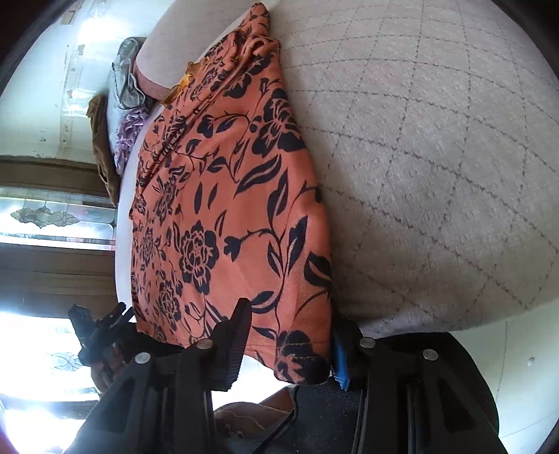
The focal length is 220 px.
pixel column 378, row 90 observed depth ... 10.3cm
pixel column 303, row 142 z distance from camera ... 13.3cm
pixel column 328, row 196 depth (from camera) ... 12.5cm
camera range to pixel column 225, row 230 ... 16.3cm
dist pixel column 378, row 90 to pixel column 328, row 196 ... 8.2cm
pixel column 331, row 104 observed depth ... 12.5cm
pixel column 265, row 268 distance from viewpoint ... 13.0cm
